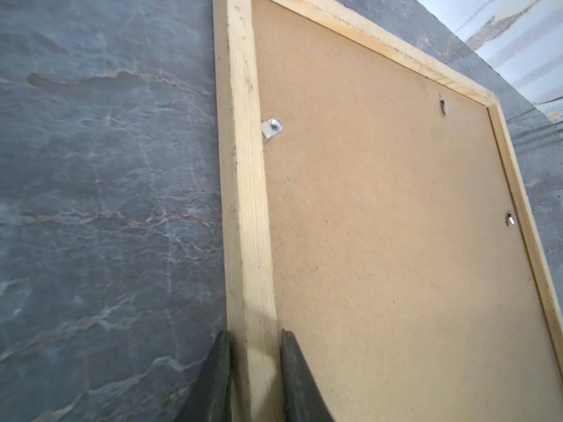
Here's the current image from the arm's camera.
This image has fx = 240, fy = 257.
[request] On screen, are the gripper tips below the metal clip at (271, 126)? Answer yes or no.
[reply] Yes.
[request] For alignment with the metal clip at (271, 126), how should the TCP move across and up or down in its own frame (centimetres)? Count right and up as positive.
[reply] 0.9, 6.9
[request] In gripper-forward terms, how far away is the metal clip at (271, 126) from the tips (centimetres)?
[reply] 6.4
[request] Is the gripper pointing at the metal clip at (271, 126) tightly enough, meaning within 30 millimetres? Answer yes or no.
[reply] No.
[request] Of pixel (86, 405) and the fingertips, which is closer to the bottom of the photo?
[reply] Pixel (86, 405).
